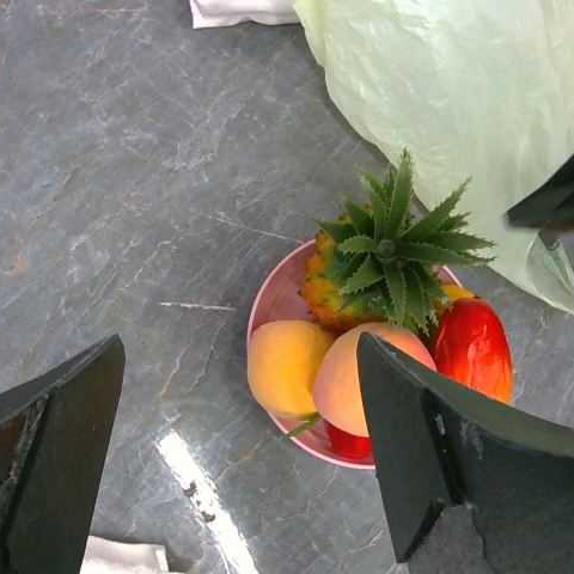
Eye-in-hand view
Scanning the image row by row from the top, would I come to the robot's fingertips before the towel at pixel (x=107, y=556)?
Yes.

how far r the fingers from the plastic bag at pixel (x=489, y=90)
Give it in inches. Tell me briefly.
The plastic bag at pixel (x=489, y=90) sits 13.4 inches from the gripper's fingertips.

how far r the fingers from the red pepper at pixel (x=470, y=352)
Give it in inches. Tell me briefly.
The red pepper at pixel (x=470, y=352) sits 7.9 inches from the gripper's fingertips.

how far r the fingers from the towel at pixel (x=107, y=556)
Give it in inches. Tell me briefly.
The towel at pixel (x=107, y=556) sits 11.9 inches from the gripper's fingertips.

